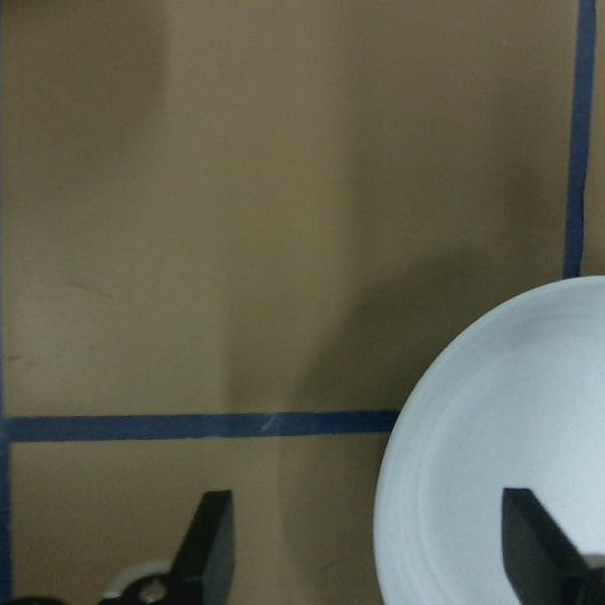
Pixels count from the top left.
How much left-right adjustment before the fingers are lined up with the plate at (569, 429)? 4.0 in right.
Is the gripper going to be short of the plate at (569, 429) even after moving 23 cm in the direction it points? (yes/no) No.
